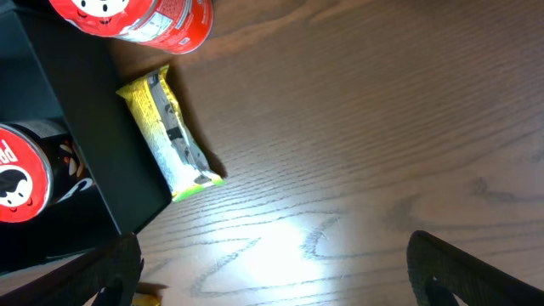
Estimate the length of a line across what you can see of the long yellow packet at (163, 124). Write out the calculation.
True size ≈ 11.6 cm
Endpoints: (141, 77), (196, 191)
Apparent size = √((196 − 141)² + (191 − 77)²) = 127 px
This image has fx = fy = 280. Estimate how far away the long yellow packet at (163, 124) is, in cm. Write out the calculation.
Distance from the camera = focal length × true size / apparent size = 280 × 11.6 / 127 = 25.6 cm
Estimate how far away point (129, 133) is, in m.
0.25
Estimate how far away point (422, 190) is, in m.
0.26
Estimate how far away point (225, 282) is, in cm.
30.8
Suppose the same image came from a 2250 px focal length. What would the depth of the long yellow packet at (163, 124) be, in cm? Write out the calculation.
Distance from the camera = focal length × true size / apparent size = 2250 × 11.6 / 127 = 205.5 cm
